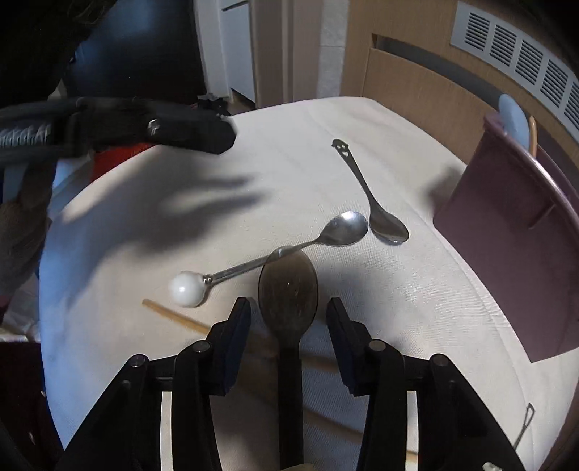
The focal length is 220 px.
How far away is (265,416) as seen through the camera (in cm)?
9.2

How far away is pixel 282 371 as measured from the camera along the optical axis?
101mm

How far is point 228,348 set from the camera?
7.7 cm

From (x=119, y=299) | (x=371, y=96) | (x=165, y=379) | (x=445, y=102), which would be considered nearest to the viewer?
(x=165, y=379)

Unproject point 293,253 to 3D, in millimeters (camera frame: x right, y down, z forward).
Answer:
(4, 5, 141)

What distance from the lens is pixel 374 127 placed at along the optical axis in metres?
0.23

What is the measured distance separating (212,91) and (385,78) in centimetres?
151.7

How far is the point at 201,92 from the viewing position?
4.047ft

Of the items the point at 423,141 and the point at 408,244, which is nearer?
the point at 408,244

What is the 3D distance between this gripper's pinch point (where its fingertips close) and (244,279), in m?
0.03

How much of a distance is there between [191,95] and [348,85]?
1.39 m

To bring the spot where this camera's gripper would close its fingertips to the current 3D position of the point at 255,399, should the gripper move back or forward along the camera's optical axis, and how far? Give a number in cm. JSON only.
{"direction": "back", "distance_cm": 3.2}

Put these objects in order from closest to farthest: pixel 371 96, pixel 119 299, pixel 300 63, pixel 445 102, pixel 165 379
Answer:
1. pixel 165 379
2. pixel 119 299
3. pixel 445 102
4. pixel 300 63
5. pixel 371 96

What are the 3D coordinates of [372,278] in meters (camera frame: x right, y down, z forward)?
(0.054, 0.021, 0.134)

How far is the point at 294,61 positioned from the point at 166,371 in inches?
16.03

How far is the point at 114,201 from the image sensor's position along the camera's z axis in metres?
0.17

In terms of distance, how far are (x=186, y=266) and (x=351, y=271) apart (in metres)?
0.11

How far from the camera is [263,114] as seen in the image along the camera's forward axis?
0.23 meters

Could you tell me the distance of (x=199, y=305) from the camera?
12.4 cm

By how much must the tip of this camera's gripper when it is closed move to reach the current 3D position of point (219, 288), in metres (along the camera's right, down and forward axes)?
(-0.043, -0.011, 0.001)

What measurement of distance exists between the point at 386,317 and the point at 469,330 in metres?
0.07

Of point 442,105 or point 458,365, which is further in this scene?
point 442,105

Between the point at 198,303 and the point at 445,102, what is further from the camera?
the point at 445,102

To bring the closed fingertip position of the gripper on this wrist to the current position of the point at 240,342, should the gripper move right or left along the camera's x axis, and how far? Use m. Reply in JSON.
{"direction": "left", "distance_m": 0.022}

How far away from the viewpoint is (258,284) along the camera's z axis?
129mm

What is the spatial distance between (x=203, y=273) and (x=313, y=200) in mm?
96

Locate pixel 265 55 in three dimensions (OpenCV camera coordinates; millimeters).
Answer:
(-43, -364, 310)
